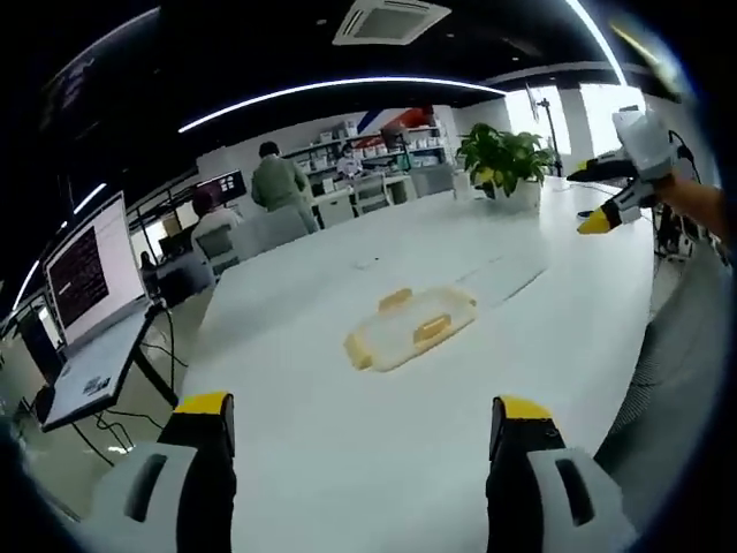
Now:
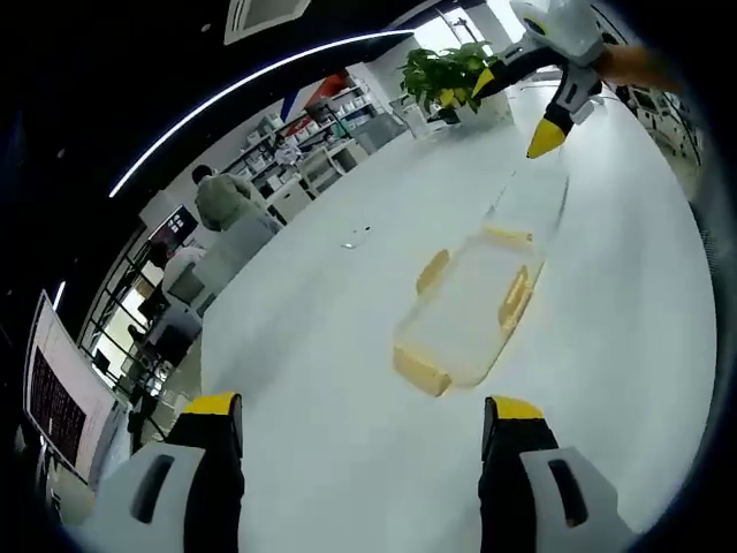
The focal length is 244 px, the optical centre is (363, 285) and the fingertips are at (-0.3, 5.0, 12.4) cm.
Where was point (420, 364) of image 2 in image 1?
[359, 348]
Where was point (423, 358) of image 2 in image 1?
[361, 345]
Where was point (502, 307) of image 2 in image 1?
[418, 330]
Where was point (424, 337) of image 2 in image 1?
[369, 336]
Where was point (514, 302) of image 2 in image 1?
[430, 331]
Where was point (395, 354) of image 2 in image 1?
[348, 337]
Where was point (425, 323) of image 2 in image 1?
[375, 328]
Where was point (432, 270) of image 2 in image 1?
[395, 298]
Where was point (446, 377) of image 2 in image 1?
[367, 359]
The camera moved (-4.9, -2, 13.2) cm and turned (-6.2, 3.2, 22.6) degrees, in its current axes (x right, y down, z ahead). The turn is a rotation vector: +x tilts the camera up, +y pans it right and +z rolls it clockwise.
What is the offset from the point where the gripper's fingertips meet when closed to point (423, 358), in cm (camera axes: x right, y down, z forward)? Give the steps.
Same point in image 1: (361, 345)
Lens distortion: small
With the camera's turn undone = (361, 345) rotated by (6.2, -3.2, -22.6) degrees = (366, 317)
Shift in x = 366 - 423 = -57 px
Pixels from centre = 366 - 363 = 3 px
Depth = (focal length * move right - pixels from centre * move ahead) / shift = (244 * (-4.9) - 3 * 13.2) / (-57) = (-1195.6 - 39.6) / (-57) = -1235.2 / (-57) = 21.7 cm
Right of the camera: about 5.6 cm
Down from the camera: about 6.9 cm
Offset = (right, down, depth) - fingertips = (5.6, 6.9, 21.7) - (-0.3, 5.0, 12.4) = (5.9, 1.9, 9.3) cm
Would the fingertips close on that exact spot? no
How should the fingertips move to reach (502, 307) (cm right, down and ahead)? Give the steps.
Same point in image 1: (418, 330)
Lens distortion: too large to triangulate
Estimated depth: about 17.1 cm
Right of the camera: about 11.0 cm
Down from the camera: about 1.7 cm
Offset = (right, down, depth) - fingertips = (11.0, 1.7, 17.1) - (-0.3, 5.0, 12.4) = (11.3, -3.3, 4.7) cm
Would the fingertips close on that exact spot? no
